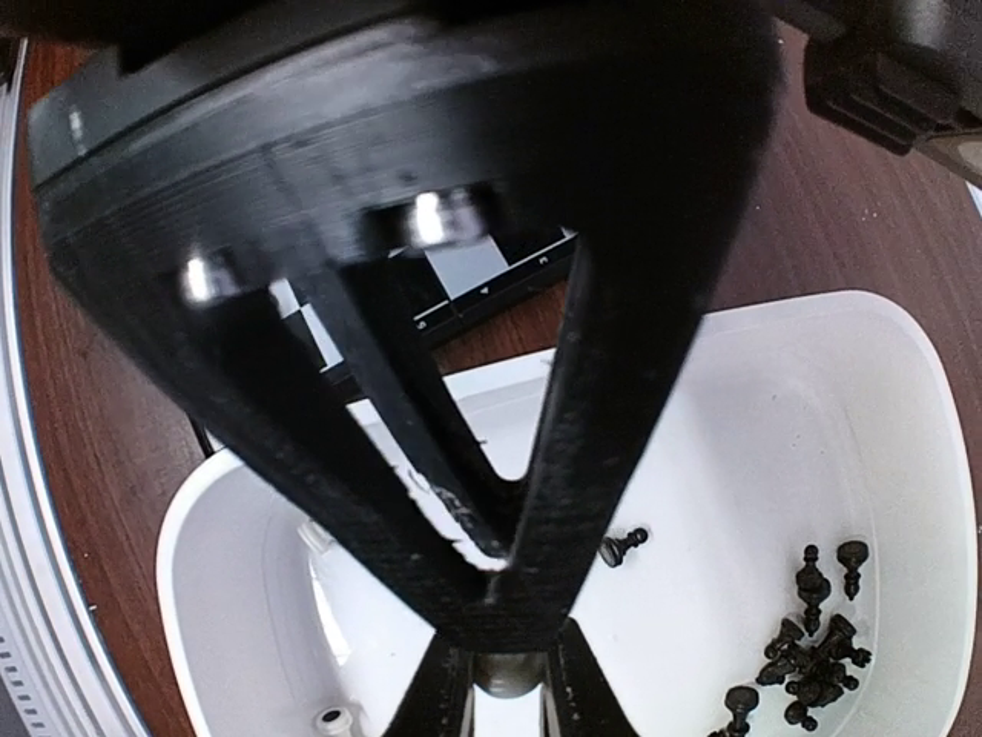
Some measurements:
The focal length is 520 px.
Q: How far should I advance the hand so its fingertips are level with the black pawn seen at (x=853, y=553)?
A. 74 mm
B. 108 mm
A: B
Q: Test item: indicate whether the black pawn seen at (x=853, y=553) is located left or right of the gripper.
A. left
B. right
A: B
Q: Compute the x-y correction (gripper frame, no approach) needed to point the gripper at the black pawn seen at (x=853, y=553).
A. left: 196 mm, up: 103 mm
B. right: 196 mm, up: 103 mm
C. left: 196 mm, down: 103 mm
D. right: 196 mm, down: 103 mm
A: D
